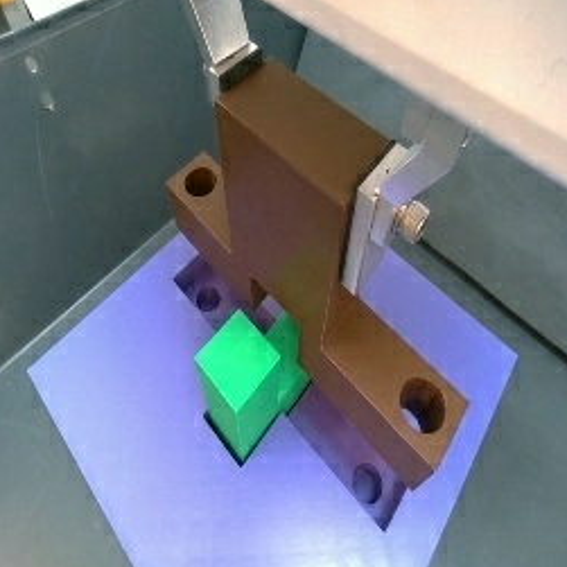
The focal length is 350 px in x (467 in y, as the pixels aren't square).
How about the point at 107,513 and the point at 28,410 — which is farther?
the point at 28,410

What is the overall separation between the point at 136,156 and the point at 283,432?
224mm

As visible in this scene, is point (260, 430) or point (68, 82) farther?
point (68, 82)

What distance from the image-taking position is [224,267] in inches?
8.05

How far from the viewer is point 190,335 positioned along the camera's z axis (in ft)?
0.776

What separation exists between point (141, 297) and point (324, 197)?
180 mm

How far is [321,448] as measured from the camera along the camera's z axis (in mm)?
227

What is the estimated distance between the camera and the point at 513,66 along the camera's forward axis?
0.197 feet

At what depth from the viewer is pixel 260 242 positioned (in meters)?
0.157

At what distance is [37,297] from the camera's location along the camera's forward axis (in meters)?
0.280

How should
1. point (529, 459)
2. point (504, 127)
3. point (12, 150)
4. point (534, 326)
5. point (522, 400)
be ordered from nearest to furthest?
1. point (504, 127)
2. point (12, 150)
3. point (529, 459)
4. point (522, 400)
5. point (534, 326)

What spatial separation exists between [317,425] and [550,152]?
0.194m

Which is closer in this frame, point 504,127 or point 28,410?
point 504,127

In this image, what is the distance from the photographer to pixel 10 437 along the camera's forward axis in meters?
0.251

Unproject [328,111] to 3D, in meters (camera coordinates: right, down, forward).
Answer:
(0.016, -0.046, 0.126)

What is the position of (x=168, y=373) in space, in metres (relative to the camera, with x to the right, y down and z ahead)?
(-0.073, 0.043, 0.223)

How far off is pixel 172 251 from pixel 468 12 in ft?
0.777

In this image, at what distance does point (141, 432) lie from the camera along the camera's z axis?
0.206 meters

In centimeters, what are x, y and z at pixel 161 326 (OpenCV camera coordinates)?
(-8.3, 2.2, 23.8)

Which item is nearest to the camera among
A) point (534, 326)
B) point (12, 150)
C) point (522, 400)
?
point (12, 150)

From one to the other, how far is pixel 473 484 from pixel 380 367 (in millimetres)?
154

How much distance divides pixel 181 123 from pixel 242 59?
22.0 centimetres

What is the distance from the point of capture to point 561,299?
0.298 m
